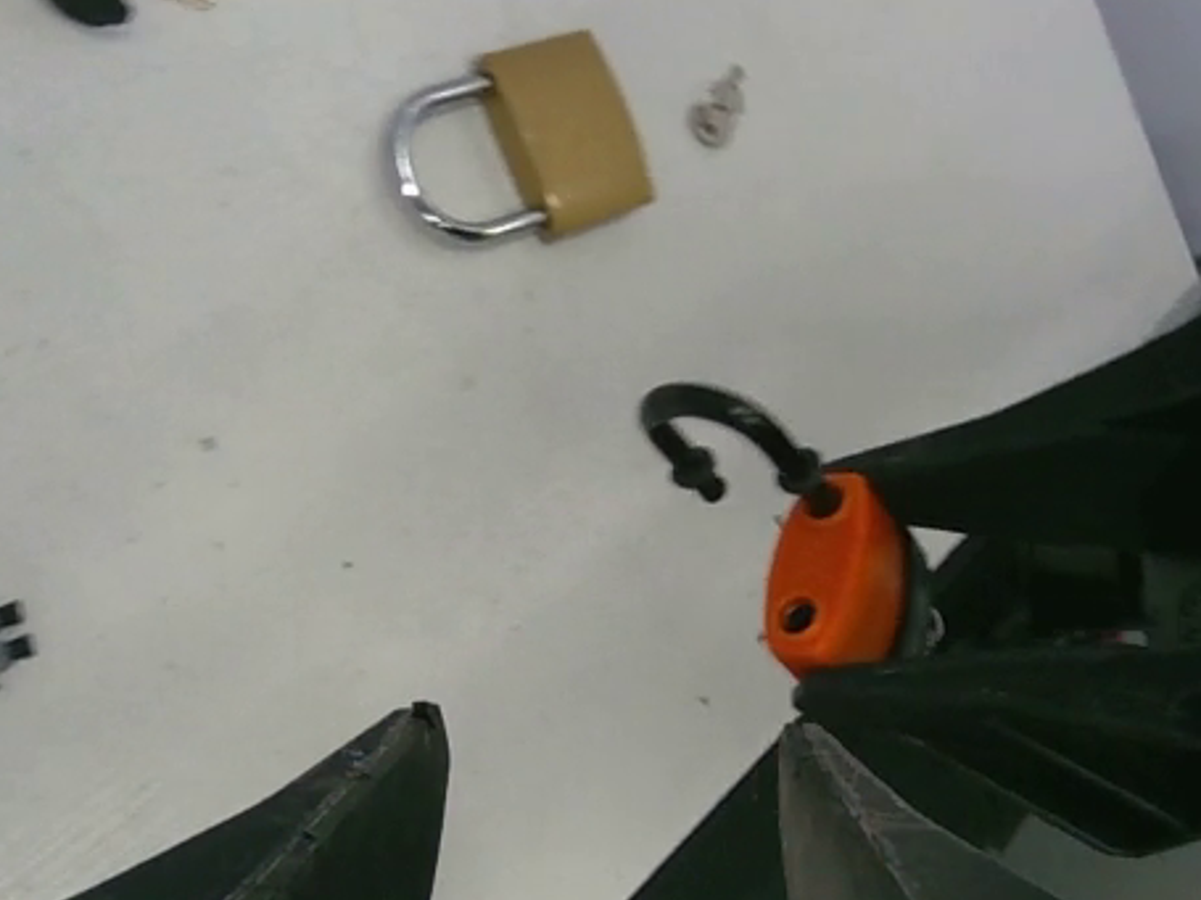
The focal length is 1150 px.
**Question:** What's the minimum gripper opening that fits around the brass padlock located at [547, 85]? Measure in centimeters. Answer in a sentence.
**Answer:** I'd put it at 6.3 cm.

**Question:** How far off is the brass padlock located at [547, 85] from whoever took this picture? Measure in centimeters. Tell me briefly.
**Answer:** Around 40.7 cm.

